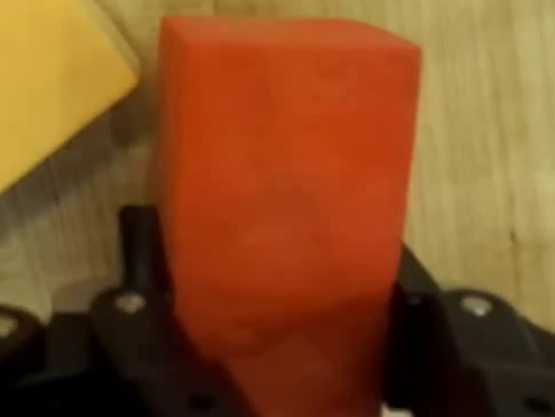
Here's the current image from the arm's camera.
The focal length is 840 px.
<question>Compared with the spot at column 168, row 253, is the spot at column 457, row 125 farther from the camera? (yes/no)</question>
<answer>Yes</answer>
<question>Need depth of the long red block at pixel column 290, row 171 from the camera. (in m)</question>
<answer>0.137</answer>
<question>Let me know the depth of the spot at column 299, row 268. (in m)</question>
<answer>0.142</answer>
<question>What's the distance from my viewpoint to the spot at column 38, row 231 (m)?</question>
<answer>0.179</answer>
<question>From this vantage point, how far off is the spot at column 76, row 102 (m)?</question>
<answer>0.146</answer>
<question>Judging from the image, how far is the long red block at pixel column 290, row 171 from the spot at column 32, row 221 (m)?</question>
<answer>0.069</answer>
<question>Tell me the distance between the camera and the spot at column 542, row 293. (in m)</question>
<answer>0.203</answer>
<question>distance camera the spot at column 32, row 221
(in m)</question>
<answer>0.178</answer>
